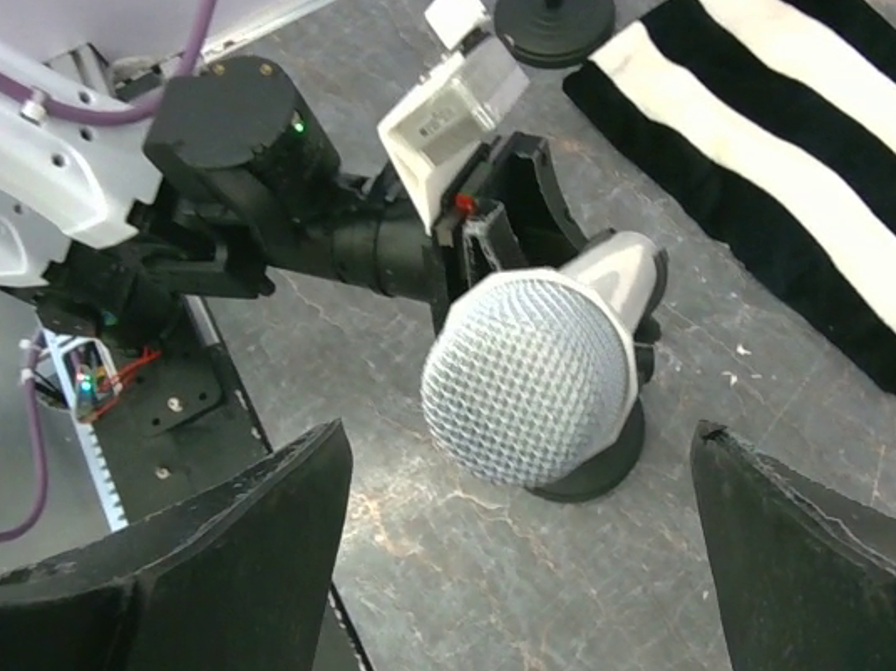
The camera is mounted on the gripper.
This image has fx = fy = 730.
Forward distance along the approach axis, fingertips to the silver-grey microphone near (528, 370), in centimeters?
1.2 cm
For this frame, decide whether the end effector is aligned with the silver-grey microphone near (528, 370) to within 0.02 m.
Yep
